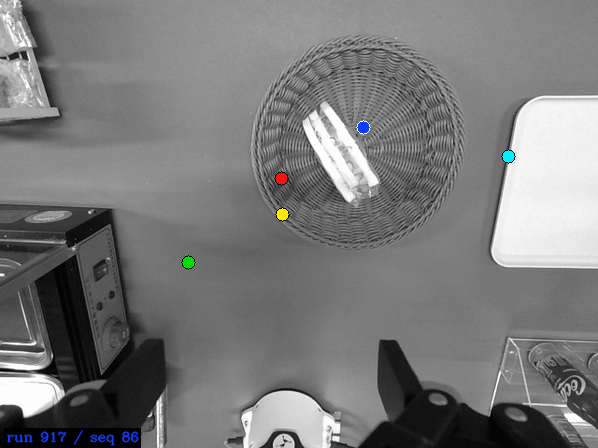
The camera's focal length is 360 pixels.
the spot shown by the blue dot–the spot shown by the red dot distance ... 5.6 in
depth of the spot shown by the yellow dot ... 21.1 in
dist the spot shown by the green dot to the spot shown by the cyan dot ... 21.4 in
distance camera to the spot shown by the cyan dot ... 21.2 in
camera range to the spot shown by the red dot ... 21.6 in
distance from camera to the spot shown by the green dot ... 24.9 in
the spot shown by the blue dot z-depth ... 20.4 in
